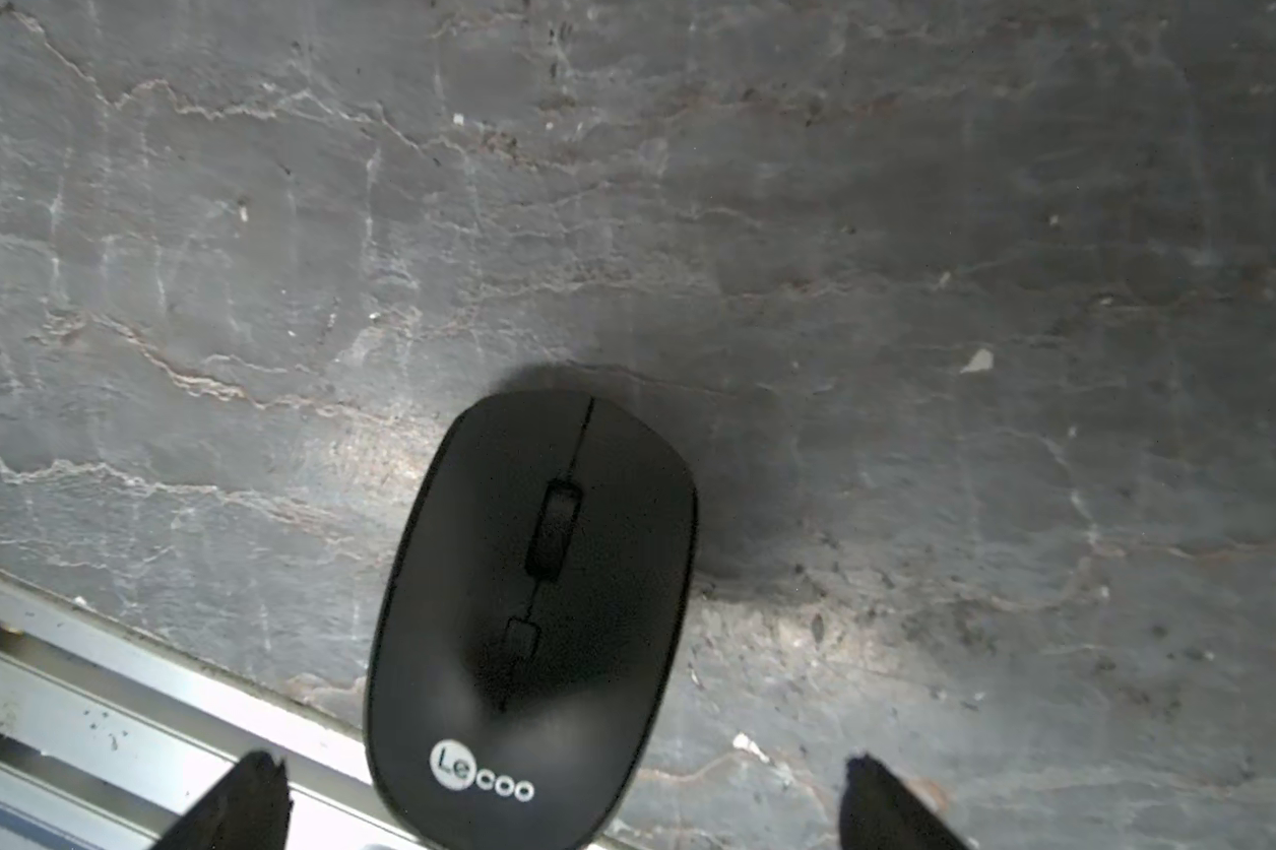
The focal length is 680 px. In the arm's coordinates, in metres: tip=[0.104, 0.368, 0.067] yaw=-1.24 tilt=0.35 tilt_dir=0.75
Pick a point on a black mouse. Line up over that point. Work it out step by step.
Black mouse: at (532, 627)
Going straight down, the gripper lands at: (599, 664)
Offset right in the picture ≈ -0.013 m
Offset up in the picture ≈ 0.006 m
Picture right, in the arm's axes = (cos(yaw), sin(yaw)) = (cos(-1.24), sin(-1.24)) = (0.325, -0.946)
Picture up, in the arm's axes = (-sin(yaw), cos(yaw)) = (0.946, 0.325)
Move = offset right * picture right + offset up * picture up = -0.013 * (0.325, -0.946) + 0.006 * (0.946, 0.325) = (0.001, 0.014) m
New position = tip + move = (0.104, 0.368) + (0.001, 0.014) = (0.105, 0.382) m
Distance to move = sqrt(0.001^2 + 0.014^2) = 0.014 m
Lined up before moving (within 0.02 m)? 0.014 < 0.02, so yes
